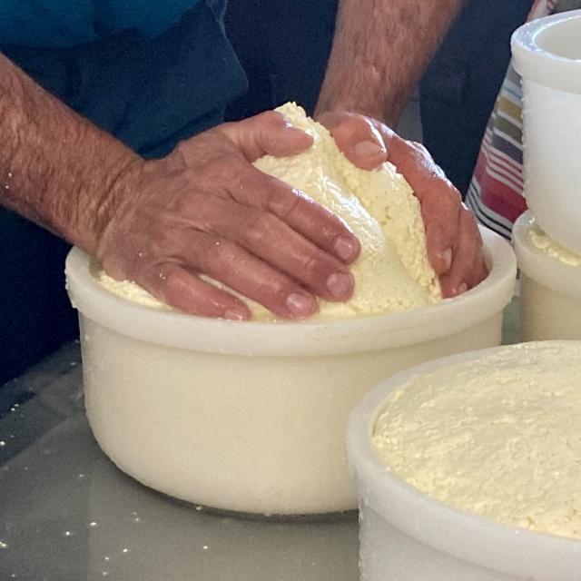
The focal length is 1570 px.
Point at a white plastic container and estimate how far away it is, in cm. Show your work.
Position in the image: (255, 388)
Opposite edges: (88, 418), (498, 341)
Size in pixels = √((498 − 88)² + (418 − 341)²) = 417 px
True size ≈ 28.5 cm
Distance from the camera = focal length × true size / size in pixels = 1570 × 28.5 / 417 = 107.3 cm
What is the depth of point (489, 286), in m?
1.11
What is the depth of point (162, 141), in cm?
156.5
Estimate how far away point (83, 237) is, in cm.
118.1
